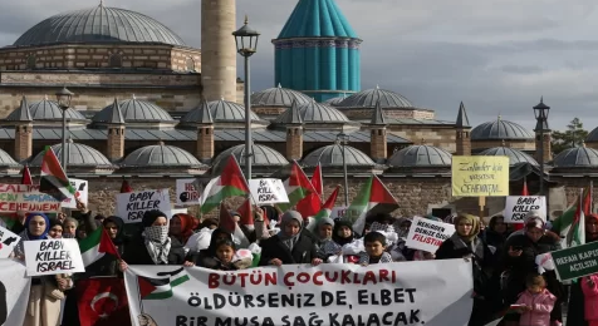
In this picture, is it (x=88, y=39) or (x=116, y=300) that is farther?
(x=88, y=39)

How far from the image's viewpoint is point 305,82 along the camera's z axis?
69509mm

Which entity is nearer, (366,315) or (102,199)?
(366,315)

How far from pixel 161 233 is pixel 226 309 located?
89cm

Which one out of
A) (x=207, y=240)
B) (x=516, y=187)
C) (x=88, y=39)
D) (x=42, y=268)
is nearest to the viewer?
(x=42, y=268)

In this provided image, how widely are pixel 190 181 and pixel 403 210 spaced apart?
28.7 m

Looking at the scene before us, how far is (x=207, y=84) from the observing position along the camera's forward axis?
56.0 m

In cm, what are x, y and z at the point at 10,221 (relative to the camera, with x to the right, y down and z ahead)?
(-308, 62, 1601)

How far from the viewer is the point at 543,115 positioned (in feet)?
103

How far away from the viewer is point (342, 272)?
39.8ft

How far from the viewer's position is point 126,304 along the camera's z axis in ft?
40.2

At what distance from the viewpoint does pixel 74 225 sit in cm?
1227

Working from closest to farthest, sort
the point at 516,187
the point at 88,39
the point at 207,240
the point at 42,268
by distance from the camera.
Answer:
the point at 42,268
the point at 207,240
the point at 516,187
the point at 88,39

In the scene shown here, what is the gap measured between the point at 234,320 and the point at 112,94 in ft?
159

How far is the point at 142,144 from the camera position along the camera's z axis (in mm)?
53873

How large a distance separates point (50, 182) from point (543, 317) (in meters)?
7.84

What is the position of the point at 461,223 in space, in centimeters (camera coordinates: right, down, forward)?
(135, 51, 1257)

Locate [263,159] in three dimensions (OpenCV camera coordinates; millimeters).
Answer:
(-1183, -104, 49705)

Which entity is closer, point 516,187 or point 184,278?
point 184,278

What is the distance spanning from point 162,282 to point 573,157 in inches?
1722

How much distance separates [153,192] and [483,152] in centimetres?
4315

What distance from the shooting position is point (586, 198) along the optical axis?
1643cm

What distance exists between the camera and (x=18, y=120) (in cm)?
5164
